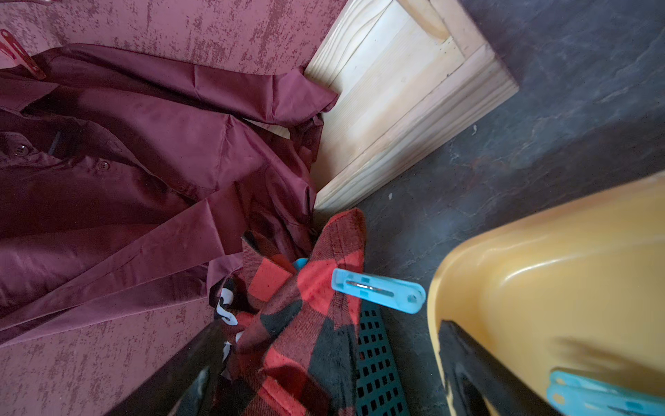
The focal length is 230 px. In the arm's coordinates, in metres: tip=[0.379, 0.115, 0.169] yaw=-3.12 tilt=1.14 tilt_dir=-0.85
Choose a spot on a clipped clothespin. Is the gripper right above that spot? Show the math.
Clipped clothespin: at (377, 291)
Going straight down, the gripper lands at: (484, 314)
Offset right in the image ≈ -0.016 m
Offset up in the image ≈ 0.015 m
Image right, in the arm's axes = (cos(yaw), sin(yaw)) = (cos(-3.12), sin(-3.12)) = (-1.000, -0.022)
Image up, in the arm's axes = (-sin(yaw), cos(yaw)) = (0.022, -1.000)
Move = offset right · image right + offset up · image up = -0.016 · (-1.000, -0.022) + 0.015 · (0.022, -1.000) = (0.016, -0.015) m
New position = tip + move = (0.379, 0.115) + (0.016, -0.015) = (0.395, 0.100) m
Distance to move = √(0.016² + (-0.015)²) = 0.022 m
Lined up (within 0.02 m)? 0.022 ≥ 0.02, so no
